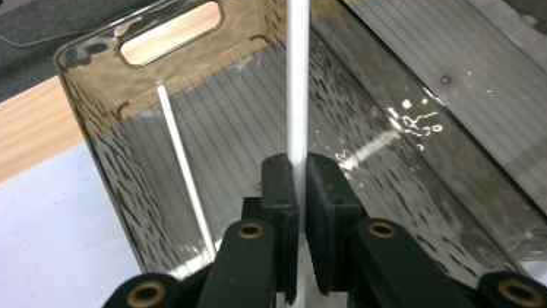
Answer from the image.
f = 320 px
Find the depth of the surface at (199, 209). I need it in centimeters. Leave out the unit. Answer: 23.2
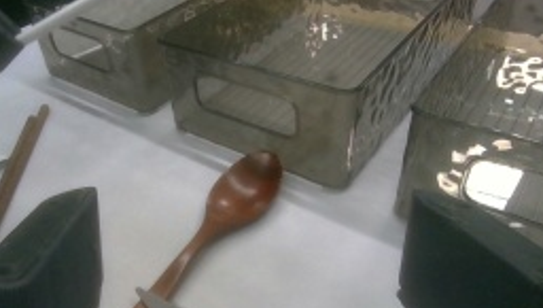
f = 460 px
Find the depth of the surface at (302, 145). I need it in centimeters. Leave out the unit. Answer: 30.2
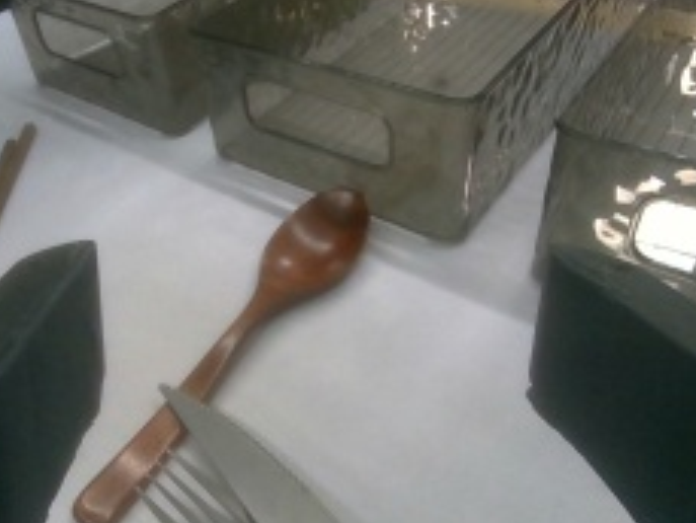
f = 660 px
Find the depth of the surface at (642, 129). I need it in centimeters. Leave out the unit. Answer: 37.2
